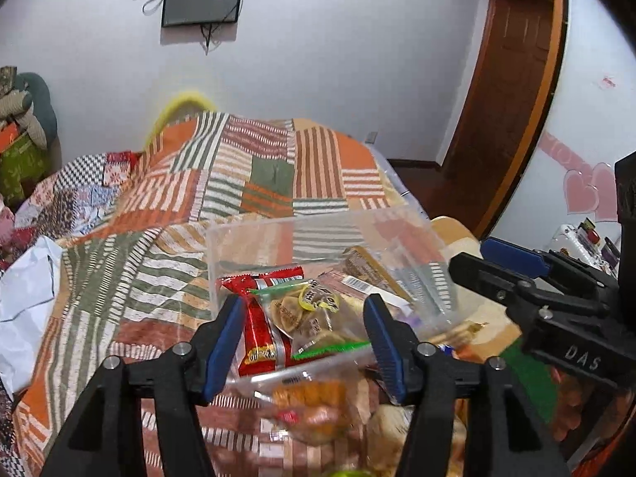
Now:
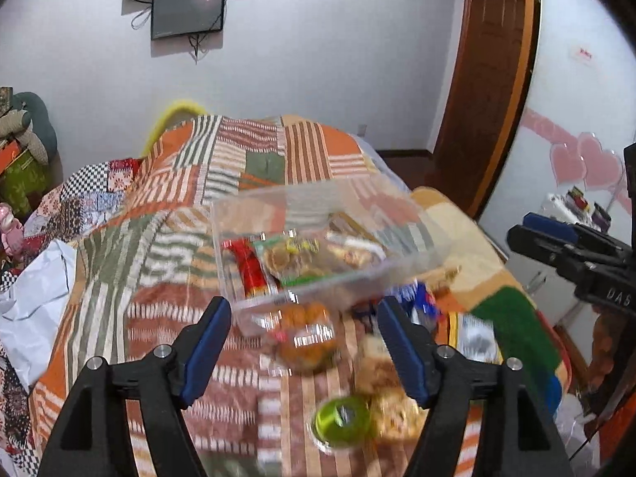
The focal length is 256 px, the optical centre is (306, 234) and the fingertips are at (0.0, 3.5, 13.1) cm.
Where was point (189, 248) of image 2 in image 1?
[181, 279]
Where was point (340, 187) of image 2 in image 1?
[356, 213]
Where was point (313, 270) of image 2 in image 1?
[330, 335]
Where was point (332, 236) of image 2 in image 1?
[350, 281]
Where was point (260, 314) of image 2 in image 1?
[265, 391]
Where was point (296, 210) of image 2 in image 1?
[306, 238]
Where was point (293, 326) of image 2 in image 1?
[303, 401]
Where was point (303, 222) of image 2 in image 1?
[313, 252]
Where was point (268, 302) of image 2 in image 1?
[276, 381]
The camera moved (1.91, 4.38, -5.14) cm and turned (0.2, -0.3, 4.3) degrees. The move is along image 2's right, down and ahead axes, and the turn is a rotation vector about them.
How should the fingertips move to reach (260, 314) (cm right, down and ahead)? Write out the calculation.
In image 1: (265, 391)
Lens distortion: too large to triangulate
Depth by eye ≈ 20.2 cm
Right of the camera ≈ -3.8 cm
Down from the camera ≈ 6.7 cm
From the fingertips = (right, down, depth) - fingertips = (-3.8, 6.7, 20.2) - (0.0, 3.5, 13.1) = (-3.8, 3.2, 7.1) cm
Is that point where the fingertips would close? no
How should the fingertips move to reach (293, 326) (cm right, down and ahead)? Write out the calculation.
In image 1: (303, 401)
Lens distortion: too large to triangulate
Depth by eye ≈ 20.0 cm
Right of the camera ≈ -1.1 cm
Down from the camera ≈ 7.6 cm
From the fingertips = (right, down, depth) - fingertips = (-1.1, 7.6, 20.0) - (0.0, 3.5, 13.1) = (-1.1, 4.1, 6.9) cm
Is that point where the fingertips would close? no
